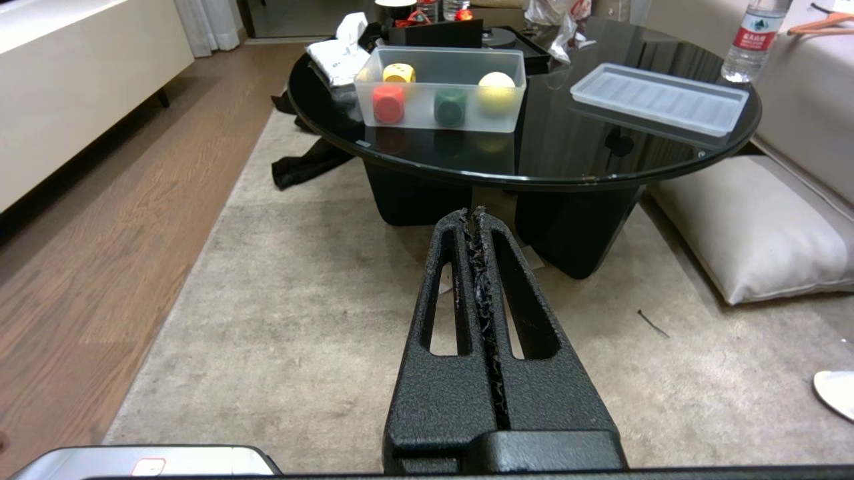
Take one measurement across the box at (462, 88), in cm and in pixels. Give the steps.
Real span ≈ 24.8 cm
Edges: (355, 85), (523, 91)
Span in pixels = sqrt((523 - 355)^2 + (91 - 85)^2) = 168 px
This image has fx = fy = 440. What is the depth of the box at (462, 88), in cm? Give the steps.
Distance from the camera = focal length * real span / span in pixels = 440 * 24.8 / 168 = 65.0 cm
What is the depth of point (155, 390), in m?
0.806
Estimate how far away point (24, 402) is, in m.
0.796
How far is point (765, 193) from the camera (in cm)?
102.0
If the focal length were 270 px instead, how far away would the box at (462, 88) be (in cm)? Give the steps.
Distance from the camera = focal length * real span / span in pixels = 270 * 24.8 / 168 = 39.9 cm
